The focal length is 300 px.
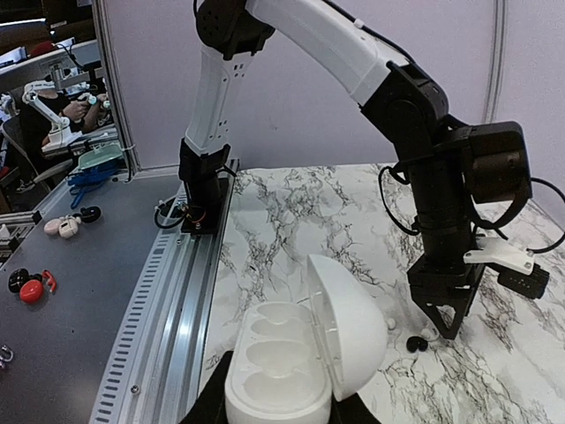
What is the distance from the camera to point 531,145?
1.841ft

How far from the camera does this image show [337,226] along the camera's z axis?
20.76 inches

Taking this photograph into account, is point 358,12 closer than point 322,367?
No

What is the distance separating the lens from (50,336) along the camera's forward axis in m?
0.339

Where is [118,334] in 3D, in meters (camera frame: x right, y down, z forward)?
(-0.213, 0.169, 0.354)

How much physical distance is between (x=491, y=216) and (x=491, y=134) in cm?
40.5

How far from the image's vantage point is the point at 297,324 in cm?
8.5

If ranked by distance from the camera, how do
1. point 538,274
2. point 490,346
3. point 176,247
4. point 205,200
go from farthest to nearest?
point 205,200 → point 176,247 → point 490,346 → point 538,274

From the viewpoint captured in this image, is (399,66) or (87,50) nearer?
(399,66)

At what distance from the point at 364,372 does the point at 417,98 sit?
23.7 centimetres

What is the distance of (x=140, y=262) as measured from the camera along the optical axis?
0.477m

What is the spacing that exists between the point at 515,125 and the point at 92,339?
1.779 ft

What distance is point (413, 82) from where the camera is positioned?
23.0 cm

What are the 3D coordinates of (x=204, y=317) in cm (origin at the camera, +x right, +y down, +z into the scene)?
(-9.4, 14.2, 38.1)

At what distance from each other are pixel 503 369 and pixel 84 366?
20.65 inches

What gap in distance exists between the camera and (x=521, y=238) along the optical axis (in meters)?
0.447

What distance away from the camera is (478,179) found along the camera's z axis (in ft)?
0.731

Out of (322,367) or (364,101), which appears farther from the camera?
(364,101)

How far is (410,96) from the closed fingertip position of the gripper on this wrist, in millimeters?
234

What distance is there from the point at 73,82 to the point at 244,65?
0.673 meters

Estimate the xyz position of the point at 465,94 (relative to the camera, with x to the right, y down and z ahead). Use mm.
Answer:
(533, -324, 695)

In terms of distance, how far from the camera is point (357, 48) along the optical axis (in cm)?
24.6

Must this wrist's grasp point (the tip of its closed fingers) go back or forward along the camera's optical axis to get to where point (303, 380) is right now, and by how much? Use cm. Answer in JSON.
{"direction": "back", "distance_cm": 2.9}

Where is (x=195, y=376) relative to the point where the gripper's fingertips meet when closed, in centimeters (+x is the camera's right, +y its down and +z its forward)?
(-9.2, 13.8, 21.1)

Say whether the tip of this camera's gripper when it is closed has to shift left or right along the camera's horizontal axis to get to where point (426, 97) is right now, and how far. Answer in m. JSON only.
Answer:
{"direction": "right", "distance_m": 0.129}

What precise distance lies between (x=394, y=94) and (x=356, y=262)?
0.276m

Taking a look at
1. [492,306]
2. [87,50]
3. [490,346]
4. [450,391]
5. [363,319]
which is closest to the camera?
[363,319]
